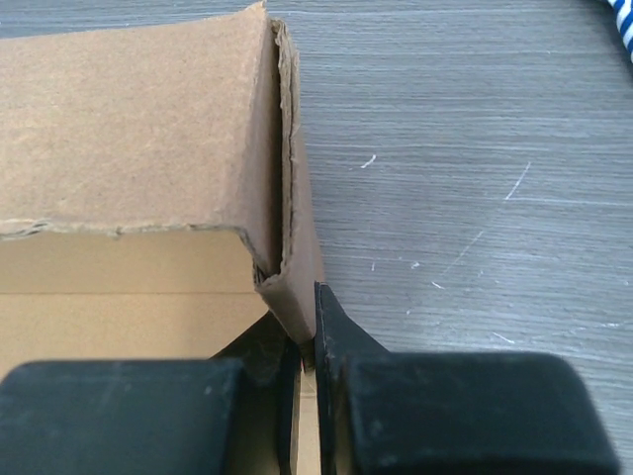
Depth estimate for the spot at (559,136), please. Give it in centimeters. ~23.9cm.
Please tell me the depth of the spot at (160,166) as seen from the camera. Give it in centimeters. ~7.5cm.
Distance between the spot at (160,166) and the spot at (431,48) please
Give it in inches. ~9.5in.
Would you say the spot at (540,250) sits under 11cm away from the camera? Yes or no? No.
